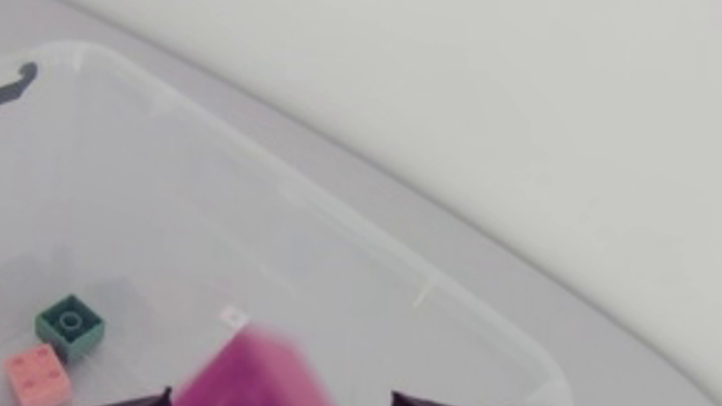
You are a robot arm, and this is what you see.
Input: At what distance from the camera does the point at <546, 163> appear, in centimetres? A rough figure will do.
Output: Estimated at 52cm.
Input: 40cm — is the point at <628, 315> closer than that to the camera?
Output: No.
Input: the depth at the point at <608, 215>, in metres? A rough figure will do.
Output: Somewhere near 0.51m.
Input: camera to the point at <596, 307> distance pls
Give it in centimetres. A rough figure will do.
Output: Estimated at 56cm.
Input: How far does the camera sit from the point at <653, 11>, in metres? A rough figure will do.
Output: About 0.41m.
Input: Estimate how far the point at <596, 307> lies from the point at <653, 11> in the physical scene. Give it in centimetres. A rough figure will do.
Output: They're about 30cm apart.
